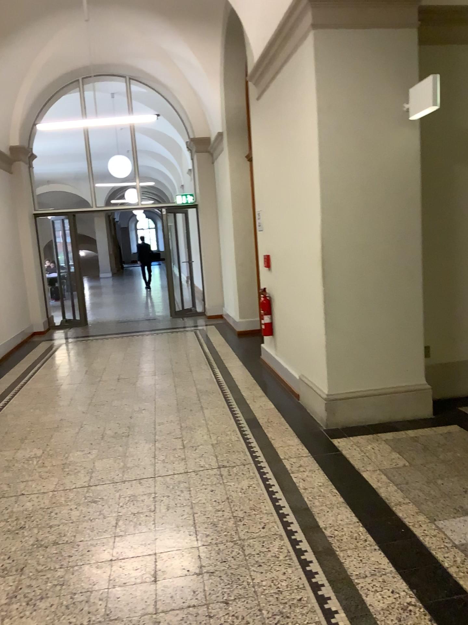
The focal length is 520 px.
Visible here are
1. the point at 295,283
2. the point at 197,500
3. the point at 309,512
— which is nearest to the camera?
the point at 309,512

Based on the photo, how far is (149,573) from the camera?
2.26 metres

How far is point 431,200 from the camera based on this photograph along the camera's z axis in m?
4.12

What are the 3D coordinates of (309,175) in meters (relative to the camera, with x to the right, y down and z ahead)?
(0.53, -0.96, 3.68)

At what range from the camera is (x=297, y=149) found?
12.8 ft

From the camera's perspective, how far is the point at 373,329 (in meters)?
3.82

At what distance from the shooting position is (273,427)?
386 cm

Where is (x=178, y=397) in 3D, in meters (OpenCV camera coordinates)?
(-0.52, 0.80, 4.75)

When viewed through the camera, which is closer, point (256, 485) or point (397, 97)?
point (256, 485)

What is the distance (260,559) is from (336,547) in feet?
1.15

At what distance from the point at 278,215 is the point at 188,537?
123 inches

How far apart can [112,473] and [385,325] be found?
7.15ft

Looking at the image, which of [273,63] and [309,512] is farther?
[273,63]

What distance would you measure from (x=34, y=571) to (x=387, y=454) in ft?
6.94

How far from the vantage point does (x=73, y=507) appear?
2887 millimetres

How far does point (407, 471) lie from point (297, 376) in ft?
5.16

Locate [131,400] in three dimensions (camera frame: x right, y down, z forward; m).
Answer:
(-0.95, 0.83, 4.77)

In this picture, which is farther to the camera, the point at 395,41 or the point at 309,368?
the point at 309,368

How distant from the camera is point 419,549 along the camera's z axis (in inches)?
90.3

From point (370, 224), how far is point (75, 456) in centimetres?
265

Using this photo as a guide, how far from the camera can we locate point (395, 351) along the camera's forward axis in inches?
153

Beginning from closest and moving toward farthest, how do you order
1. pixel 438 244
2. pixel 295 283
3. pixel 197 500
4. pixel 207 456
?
pixel 197 500, pixel 207 456, pixel 438 244, pixel 295 283

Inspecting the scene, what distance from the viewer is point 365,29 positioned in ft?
11.7
